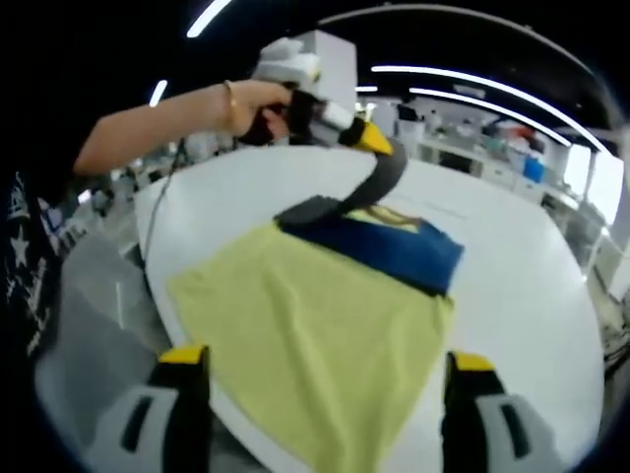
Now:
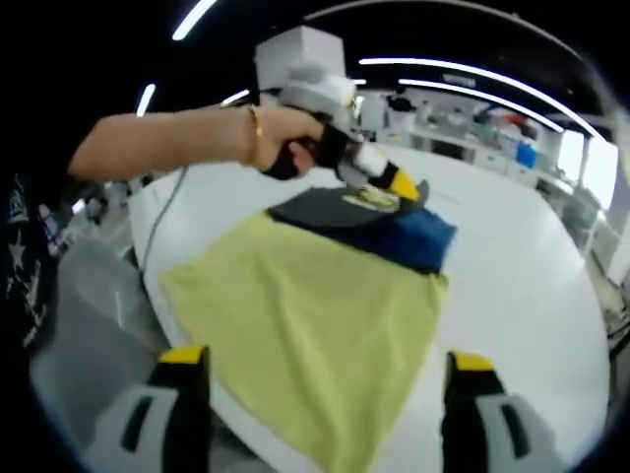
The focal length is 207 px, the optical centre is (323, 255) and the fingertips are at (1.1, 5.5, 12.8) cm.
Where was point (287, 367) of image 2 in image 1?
[292, 378]
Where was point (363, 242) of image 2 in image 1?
[371, 259]
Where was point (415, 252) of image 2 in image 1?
[423, 272]
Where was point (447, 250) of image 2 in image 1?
[454, 271]
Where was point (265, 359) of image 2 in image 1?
[269, 369]
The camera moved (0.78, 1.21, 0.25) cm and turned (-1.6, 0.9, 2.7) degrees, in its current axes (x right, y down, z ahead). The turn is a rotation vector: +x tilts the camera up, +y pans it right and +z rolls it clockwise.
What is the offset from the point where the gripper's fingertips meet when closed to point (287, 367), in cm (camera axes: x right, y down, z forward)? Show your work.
Match in image 1: (292, 378)
Lens distortion: too large to triangulate
Estimated depth ~ 16.5 cm
Right of the camera ~ -3.2 cm
Down from the camera ~ 10.1 cm
Offset = (right, down, depth) - fingertips = (-3.2, 10.1, 16.5) - (1.1, 5.5, 12.8) = (-4.3, 4.6, 3.7) cm
Is that point where the fingertips would close? no
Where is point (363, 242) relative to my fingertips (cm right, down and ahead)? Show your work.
Match in image 1: (371, 259)
Lens distortion: small
Corrected for the turn = (371, 259) rotated by (1.6, -0.9, -2.7) degrees = (368, 251)
Shift in y = 251 - 242 = 9 px, too small to triangulate
Estimated depth ~ 29.7 cm
Right of the camera = (x - centre x) * depth / focal length = (363 - 323) * 29.7 / 207 = 5.7 cm
Down from the camera = (y - centre y) * depth / focal length = (242 - 255) * 29.7 / 207 = -1.9 cm
Offset = (right, down, depth) - fingertips = (5.7, -1.9, 29.7) - (1.1, 5.5, 12.8) = (4.6, -7.4, 16.9) cm
Is that point where the fingertips would close? no
